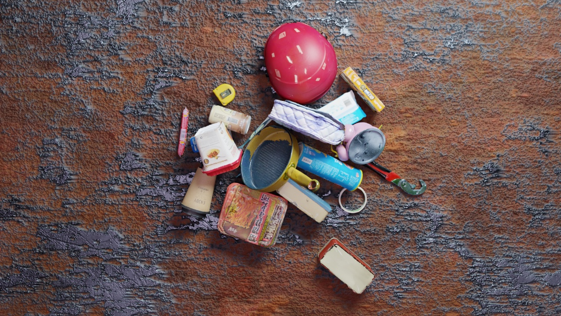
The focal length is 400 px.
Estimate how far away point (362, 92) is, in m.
1.143
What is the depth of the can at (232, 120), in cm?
118.4
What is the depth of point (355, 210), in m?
1.227
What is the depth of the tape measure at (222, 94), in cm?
118.8
